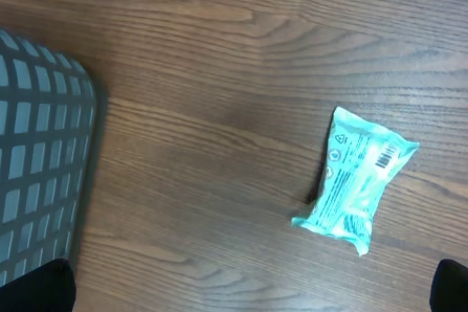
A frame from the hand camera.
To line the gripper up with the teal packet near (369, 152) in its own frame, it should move 0.118 meters to the right and 0.065 meters down.
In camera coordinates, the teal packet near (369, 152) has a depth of 0.326 meters.
